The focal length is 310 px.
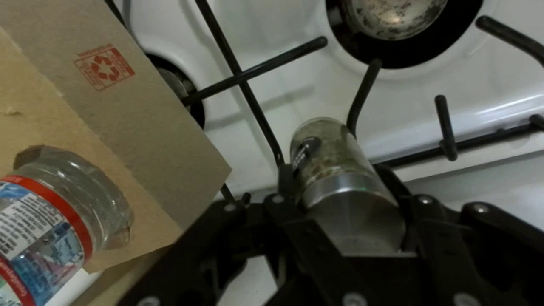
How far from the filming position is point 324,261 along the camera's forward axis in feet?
0.28

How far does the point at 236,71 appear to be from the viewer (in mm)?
213

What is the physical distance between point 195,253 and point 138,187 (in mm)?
94

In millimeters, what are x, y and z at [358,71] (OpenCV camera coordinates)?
(65, -63, 239)

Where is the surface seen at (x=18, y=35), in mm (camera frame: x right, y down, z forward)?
(-119, -55, 146)

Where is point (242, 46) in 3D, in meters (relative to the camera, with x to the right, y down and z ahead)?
(-0.025, -0.086, 0.251)

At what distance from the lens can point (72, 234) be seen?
0.514ft

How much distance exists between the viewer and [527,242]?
0.10 meters

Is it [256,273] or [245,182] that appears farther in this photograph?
[256,273]

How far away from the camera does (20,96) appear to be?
0.16m

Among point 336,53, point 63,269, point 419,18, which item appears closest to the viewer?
point 63,269

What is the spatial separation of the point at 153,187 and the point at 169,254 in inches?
3.62

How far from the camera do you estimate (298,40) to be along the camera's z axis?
0.789 ft

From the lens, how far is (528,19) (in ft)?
0.66

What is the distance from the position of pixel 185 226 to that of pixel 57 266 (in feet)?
0.21

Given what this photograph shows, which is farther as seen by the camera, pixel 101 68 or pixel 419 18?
pixel 419 18

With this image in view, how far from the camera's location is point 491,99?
22.8 cm

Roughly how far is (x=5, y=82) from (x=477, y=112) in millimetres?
294

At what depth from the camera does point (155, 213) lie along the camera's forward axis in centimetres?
17.9

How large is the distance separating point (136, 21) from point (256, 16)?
10.2 centimetres

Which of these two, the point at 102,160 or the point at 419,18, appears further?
the point at 419,18

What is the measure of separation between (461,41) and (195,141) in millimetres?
198

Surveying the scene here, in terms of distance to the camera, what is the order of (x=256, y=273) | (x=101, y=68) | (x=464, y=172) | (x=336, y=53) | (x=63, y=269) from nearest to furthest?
(x=63, y=269) < (x=101, y=68) < (x=336, y=53) < (x=464, y=172) < (x=256, y=273)
